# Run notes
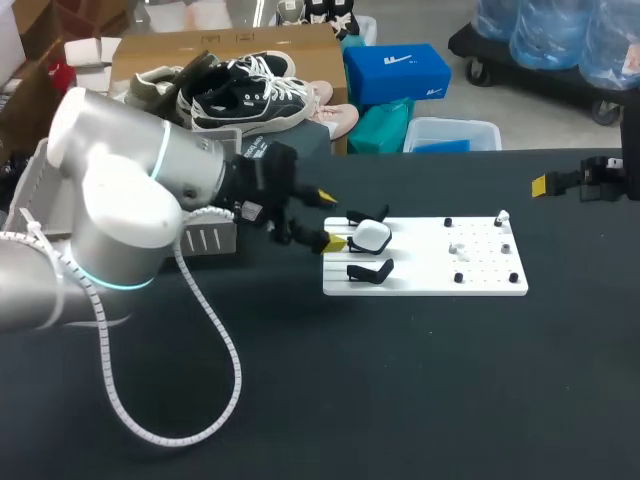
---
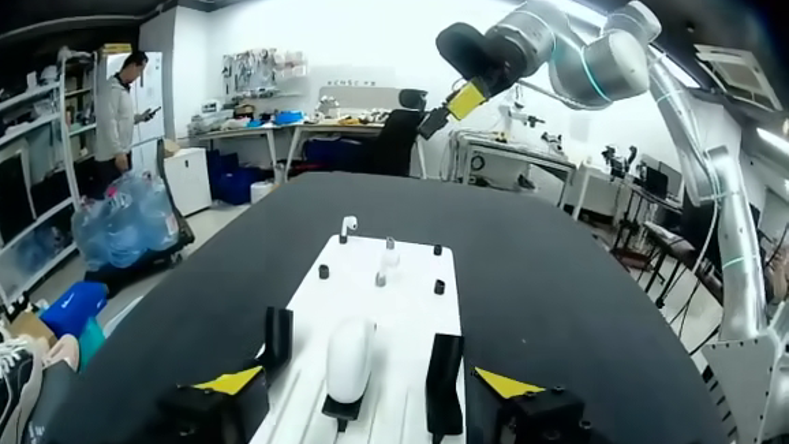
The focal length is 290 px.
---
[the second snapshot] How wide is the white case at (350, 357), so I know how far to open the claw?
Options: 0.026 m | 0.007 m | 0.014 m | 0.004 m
0.026 m

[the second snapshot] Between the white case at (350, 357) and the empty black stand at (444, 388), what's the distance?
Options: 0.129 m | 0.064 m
0.064 m

